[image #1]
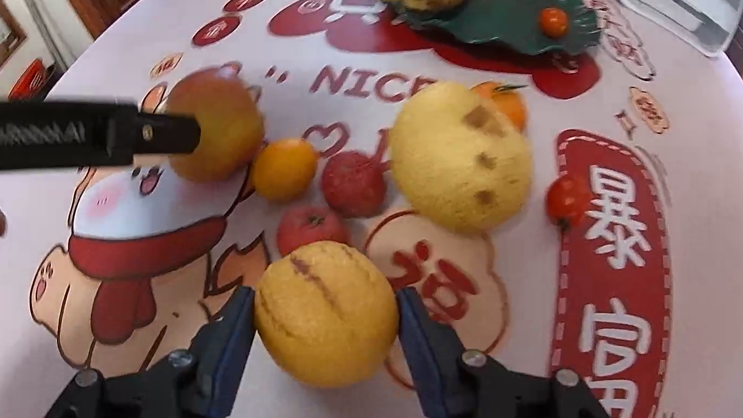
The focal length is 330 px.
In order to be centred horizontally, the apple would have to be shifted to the right.
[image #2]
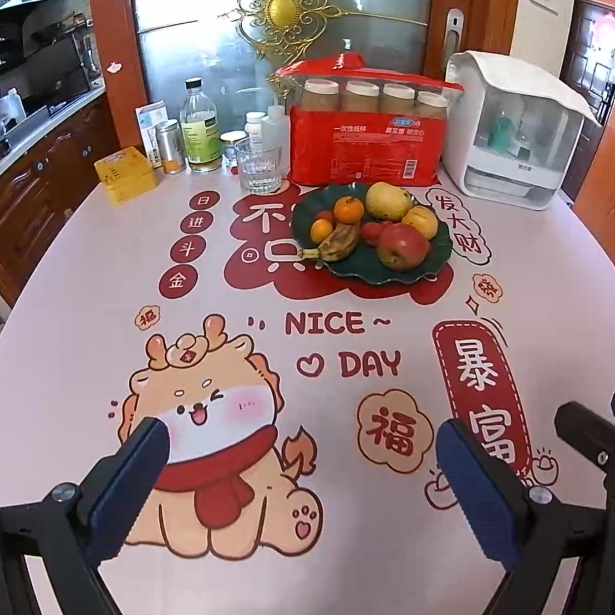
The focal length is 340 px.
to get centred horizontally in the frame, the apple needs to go left.
